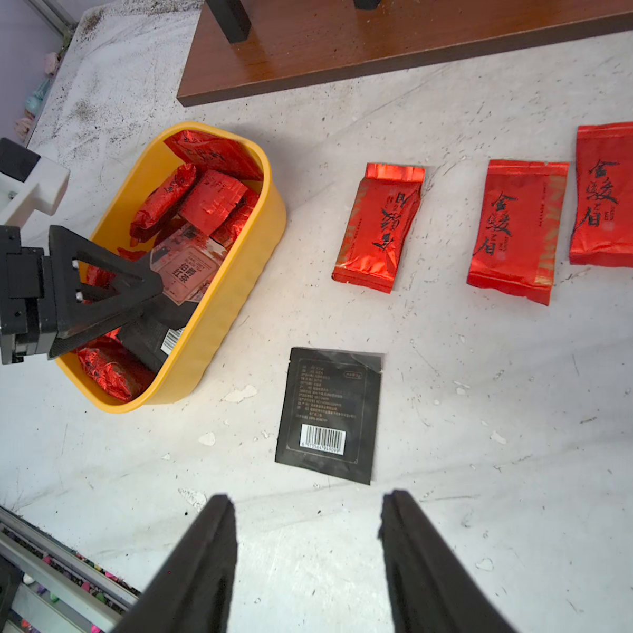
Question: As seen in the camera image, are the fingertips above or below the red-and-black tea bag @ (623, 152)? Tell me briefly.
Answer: The fingertips appear below the red-and-black tea bag @ (623, 152) in the camera image.

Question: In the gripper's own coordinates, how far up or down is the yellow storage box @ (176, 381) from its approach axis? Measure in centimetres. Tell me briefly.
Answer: The gripper should go 9.4 cm down.

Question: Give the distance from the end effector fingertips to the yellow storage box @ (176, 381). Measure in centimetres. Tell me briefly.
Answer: Roughly 22.8 cm.

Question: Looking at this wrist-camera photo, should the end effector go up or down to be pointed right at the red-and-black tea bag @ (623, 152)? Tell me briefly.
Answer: Up, in the camera frame.

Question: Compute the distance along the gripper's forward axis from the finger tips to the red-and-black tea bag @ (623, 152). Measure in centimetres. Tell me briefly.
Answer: Roughly 21.0 cm.

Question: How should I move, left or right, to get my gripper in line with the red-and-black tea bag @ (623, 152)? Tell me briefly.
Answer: Right, I think.

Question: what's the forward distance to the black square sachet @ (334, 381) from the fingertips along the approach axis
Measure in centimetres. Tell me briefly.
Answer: 17.1 cm or so.

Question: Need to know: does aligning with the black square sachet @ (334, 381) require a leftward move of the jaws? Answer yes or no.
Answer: no

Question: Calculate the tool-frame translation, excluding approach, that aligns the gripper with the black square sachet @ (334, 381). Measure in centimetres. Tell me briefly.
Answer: It's 2.2 cm right and 8.9 cm down.

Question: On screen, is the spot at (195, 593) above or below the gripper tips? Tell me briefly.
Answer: The spot at (195, 593) appears below the gripper tips in the frame.

